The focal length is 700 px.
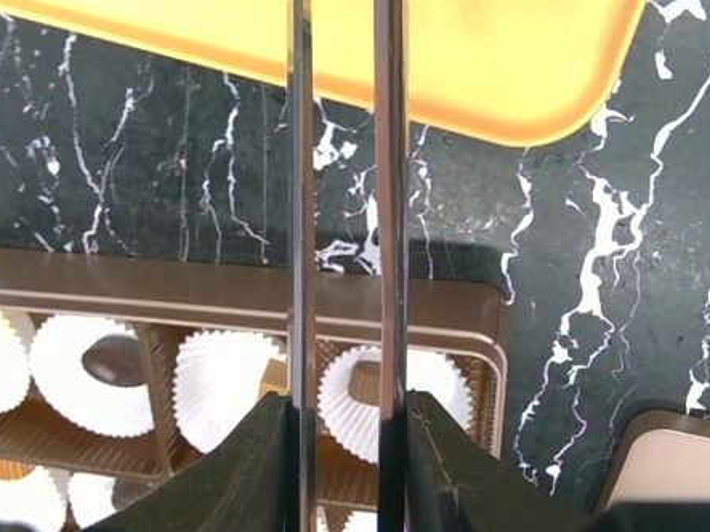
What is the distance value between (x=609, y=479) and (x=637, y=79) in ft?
0.639

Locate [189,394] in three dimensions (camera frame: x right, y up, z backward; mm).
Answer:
(-81, -63, -337)

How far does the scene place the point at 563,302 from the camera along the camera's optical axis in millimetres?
317

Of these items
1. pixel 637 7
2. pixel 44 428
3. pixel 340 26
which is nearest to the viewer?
pixel 637 7

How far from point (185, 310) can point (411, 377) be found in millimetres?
107

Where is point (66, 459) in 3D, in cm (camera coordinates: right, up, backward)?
(-15.3, -10.2, -36.2)

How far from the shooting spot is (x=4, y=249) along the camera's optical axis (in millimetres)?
367

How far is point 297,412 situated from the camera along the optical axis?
0.128m

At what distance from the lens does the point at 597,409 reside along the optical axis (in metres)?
0.334

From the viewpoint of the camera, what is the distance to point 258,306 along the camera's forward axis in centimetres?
30.1

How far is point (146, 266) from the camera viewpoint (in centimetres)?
34.5

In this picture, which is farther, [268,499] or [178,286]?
[178,286]

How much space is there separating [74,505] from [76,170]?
0.196 metres

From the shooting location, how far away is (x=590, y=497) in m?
0.355

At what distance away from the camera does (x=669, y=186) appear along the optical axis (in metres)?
0.287

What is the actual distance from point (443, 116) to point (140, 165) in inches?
5.75

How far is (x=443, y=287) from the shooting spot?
1.039 feet

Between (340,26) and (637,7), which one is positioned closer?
(637,7)

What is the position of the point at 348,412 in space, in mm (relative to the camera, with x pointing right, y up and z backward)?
(-3, -72, -339)

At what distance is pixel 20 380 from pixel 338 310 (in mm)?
186

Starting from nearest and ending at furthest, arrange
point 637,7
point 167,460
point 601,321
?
1. point 637,7
2. point 601,321
3. point 167,460

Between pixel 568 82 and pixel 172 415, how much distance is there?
23.4cm
